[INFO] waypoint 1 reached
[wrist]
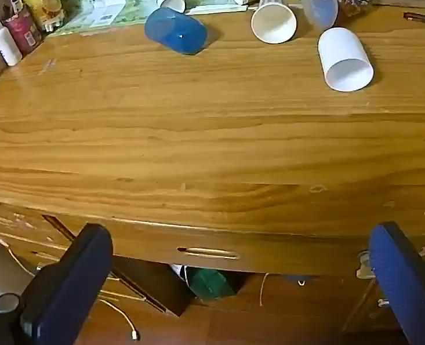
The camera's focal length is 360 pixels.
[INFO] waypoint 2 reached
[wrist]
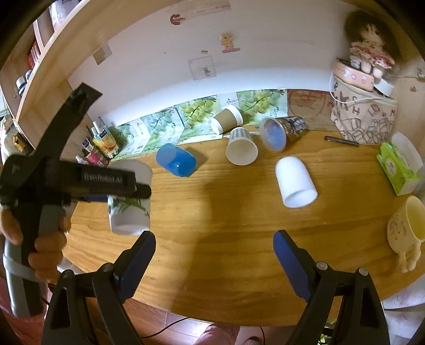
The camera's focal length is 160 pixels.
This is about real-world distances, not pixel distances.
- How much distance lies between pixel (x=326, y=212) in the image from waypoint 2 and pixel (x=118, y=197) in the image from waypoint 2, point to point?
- 34.0 cm
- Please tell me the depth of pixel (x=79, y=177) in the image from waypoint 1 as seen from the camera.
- 46.8 cm
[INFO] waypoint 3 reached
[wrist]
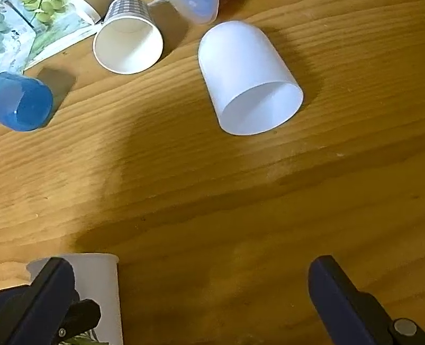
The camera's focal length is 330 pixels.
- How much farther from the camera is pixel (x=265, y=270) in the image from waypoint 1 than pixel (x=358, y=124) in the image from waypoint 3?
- 24.9 cm
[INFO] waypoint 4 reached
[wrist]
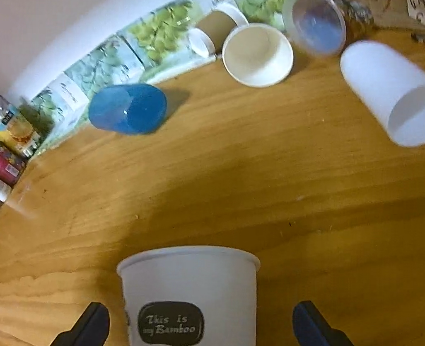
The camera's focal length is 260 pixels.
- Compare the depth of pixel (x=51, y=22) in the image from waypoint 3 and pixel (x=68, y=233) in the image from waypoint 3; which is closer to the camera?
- pixel (x=68, y=233) in the image from waypoint 3
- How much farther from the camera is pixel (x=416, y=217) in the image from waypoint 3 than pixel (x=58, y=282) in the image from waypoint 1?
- 11.1 cm
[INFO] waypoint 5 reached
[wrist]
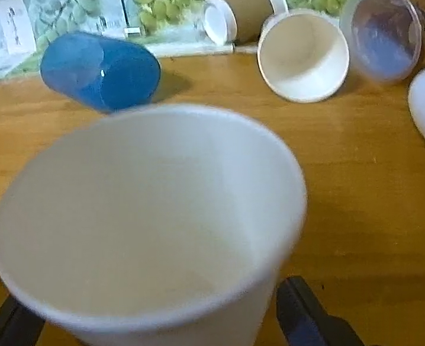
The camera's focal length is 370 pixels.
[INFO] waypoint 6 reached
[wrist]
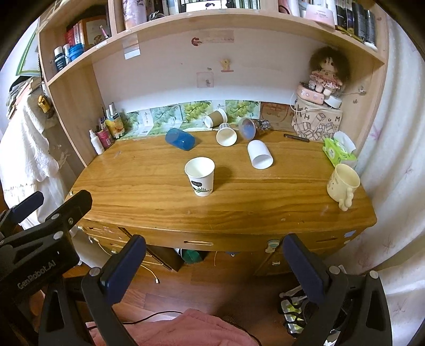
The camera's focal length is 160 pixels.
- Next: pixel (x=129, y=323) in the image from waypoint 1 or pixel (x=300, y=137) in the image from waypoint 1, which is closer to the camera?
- pixel (x=300, y=137) in the image from waypoint 1
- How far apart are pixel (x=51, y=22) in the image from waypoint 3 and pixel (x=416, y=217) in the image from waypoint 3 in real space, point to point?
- 57.9 cm
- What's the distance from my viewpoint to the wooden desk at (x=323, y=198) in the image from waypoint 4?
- 15.9 cm
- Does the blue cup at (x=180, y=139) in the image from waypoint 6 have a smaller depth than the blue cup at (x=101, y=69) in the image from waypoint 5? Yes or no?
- no
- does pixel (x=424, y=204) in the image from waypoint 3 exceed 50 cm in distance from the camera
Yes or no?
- no
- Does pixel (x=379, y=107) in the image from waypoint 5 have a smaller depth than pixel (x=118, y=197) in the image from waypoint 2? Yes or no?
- no
